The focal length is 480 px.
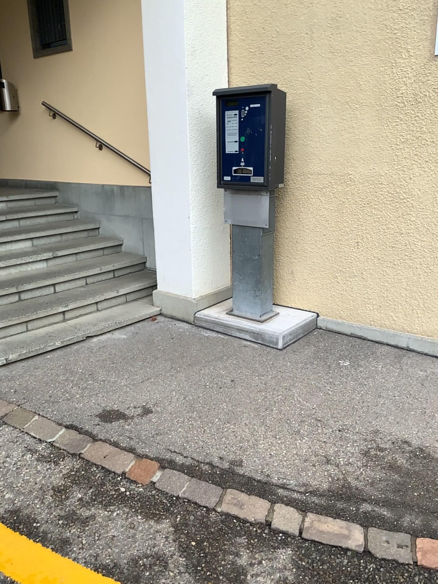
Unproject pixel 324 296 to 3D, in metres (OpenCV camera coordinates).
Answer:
(0.83, 0.09, 3.82)

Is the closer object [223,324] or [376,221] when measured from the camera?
[376,221]

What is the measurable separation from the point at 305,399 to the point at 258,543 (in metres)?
1.08

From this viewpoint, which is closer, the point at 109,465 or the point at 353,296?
the point at 109,465

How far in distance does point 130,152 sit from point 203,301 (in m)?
1.67

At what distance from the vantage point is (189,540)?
1879mm

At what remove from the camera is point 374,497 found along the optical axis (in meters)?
2.06

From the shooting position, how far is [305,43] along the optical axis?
135 inches

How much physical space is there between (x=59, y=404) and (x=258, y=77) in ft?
8.99

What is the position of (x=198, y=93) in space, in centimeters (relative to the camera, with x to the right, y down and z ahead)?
(-14, -142, 357)

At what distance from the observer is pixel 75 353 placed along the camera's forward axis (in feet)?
11.1

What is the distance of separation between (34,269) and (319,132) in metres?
2.59

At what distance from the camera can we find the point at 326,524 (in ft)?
6.34

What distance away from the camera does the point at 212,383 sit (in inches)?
118

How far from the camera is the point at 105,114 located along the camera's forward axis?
470 centimetres

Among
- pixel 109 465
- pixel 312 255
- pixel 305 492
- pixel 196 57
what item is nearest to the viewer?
pixel 305 492

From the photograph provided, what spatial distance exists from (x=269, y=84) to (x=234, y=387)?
7.29 feet

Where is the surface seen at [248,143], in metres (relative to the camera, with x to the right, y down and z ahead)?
(0.21, -0.99, 3.40)

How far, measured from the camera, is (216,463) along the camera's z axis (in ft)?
7.47

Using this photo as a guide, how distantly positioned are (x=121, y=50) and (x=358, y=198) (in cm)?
264

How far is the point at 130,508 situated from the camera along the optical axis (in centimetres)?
203

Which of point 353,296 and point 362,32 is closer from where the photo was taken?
point 362,32

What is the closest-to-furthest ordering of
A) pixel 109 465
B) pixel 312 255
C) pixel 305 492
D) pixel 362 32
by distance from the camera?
pixel 305 492 → pixel 109 465 → pixel 362 32 → pixel 312 255
